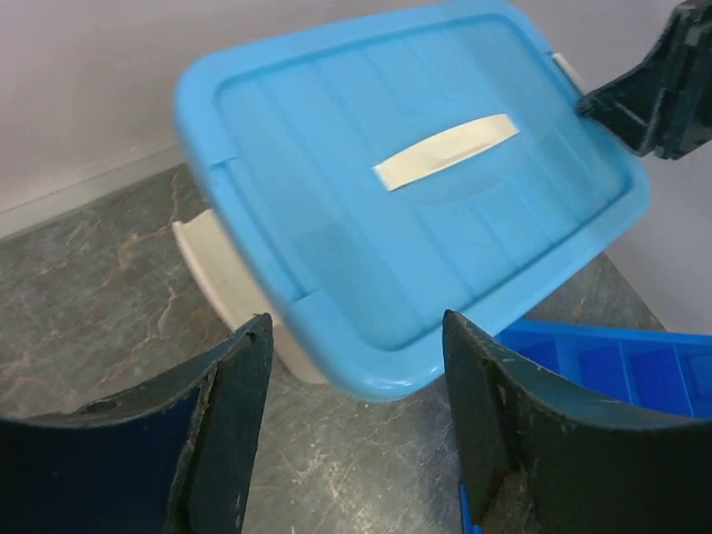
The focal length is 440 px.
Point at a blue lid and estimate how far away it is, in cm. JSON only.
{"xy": [287, 119], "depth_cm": 26.8}
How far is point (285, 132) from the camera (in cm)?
26.3
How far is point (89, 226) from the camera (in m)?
0.38
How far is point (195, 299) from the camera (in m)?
0.39
